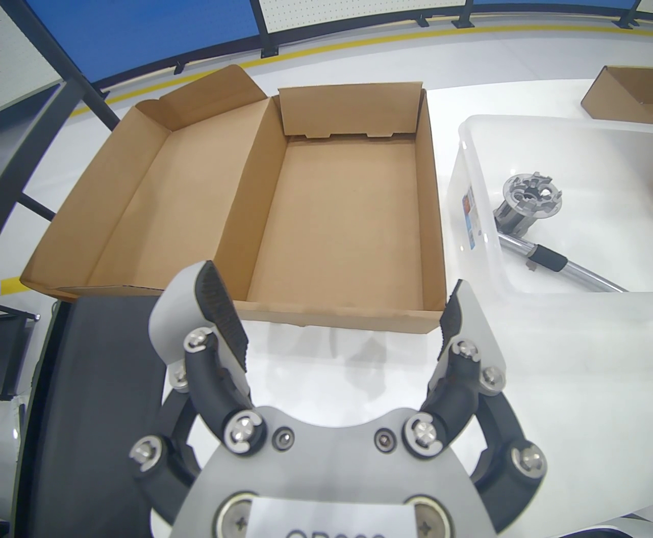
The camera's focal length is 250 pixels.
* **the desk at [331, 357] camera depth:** 259 mm
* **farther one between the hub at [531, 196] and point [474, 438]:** The hub at [531, 196]
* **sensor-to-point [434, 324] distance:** 205 mm
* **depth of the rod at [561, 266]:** 242 mm
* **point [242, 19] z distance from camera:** 1475 mm
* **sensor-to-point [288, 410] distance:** 244 mm
